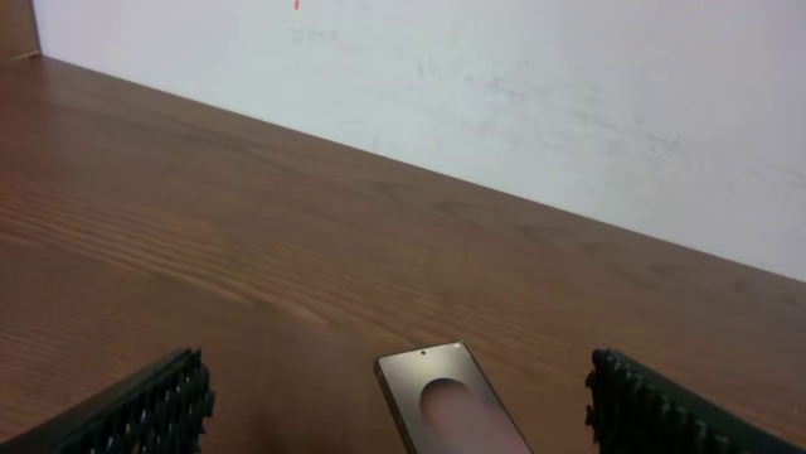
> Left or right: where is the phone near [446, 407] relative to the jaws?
Confirmed: right.
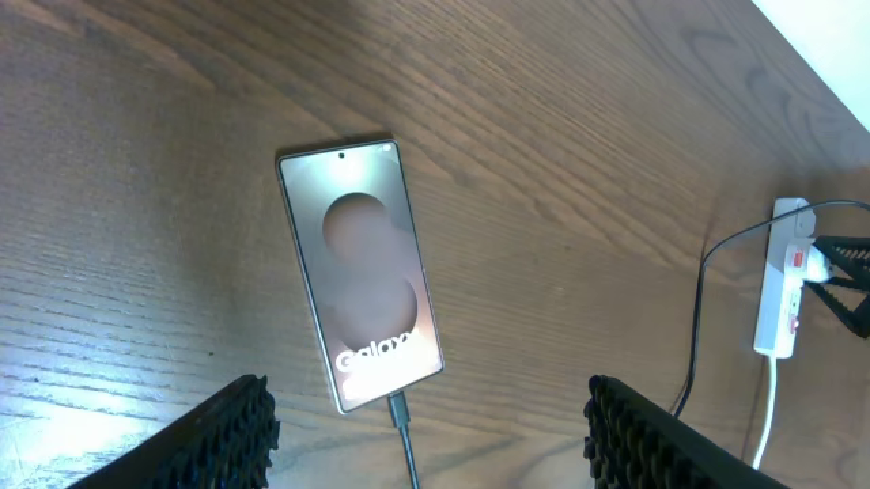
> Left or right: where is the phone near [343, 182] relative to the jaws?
Confirmed: left.
